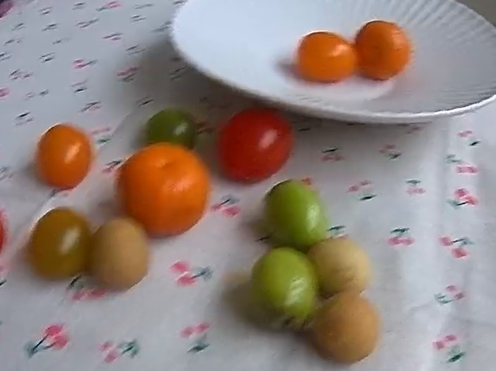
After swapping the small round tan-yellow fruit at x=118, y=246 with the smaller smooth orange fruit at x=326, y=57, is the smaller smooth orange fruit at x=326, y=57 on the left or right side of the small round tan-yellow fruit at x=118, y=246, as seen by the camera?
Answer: left
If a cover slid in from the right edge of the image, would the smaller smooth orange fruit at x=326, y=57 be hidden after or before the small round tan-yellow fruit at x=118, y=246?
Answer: before
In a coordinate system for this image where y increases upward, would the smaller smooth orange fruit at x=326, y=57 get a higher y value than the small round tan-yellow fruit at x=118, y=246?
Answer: yes
